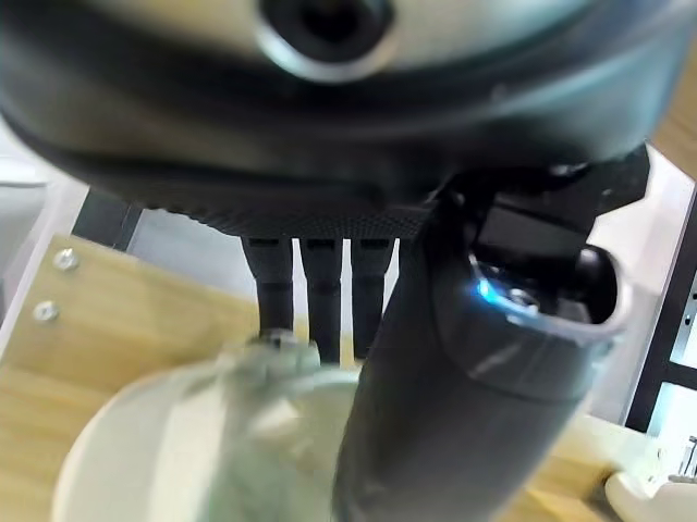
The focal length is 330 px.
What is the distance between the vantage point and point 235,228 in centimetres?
8.3

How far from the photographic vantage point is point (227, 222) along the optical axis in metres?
0.077

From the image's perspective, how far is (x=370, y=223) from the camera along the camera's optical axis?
80 mm

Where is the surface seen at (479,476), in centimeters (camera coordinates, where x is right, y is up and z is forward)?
(2.4, -4.2, 6.8)

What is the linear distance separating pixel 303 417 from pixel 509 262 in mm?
102

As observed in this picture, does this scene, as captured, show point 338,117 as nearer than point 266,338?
Yes

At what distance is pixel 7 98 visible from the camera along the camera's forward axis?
0.046 metres

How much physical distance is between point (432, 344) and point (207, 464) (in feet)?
0.409

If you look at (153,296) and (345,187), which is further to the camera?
(153,296)

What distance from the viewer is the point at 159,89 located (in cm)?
4.9

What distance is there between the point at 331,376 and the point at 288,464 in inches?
1.45

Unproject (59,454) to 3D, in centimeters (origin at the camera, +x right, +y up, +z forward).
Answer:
(-14.6, -8.6, 15.6)

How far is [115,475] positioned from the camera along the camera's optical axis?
0.442 ft

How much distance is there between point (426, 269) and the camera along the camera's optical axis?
0.205ft

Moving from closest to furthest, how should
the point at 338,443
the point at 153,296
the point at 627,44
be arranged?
the point at 627,44 → the point at 338,443 → the point at 153,296

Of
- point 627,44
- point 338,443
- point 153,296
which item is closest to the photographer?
point 627,44

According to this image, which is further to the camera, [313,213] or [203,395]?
[203,395]

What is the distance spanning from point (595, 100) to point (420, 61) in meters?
0.025

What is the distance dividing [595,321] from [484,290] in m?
0.020

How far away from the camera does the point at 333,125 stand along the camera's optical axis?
51mm

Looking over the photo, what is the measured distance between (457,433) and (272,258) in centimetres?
8.8

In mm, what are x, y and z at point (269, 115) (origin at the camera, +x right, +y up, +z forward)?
(-14, 24, 50)

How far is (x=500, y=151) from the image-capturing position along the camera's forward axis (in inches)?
2.06
